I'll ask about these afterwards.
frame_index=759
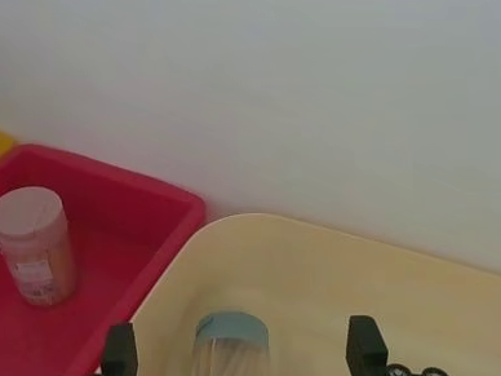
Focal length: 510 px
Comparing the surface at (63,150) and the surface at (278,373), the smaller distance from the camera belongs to the surface at (278,373).
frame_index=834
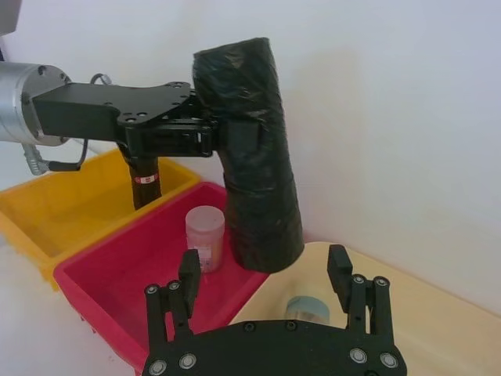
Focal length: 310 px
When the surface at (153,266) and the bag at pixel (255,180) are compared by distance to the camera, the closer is the bag at pixel (255,180).
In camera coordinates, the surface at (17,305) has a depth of 36 centimetres.
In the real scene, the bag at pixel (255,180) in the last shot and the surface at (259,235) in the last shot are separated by 4 centimetres, point to point.
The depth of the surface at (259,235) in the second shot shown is 21 centimetres.
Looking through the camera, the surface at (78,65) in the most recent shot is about 56 centimetres away.
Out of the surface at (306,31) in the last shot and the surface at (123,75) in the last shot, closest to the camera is the surface at (306,31) in the last shot.
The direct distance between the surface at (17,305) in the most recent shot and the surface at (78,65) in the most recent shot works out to 42 centimetres.
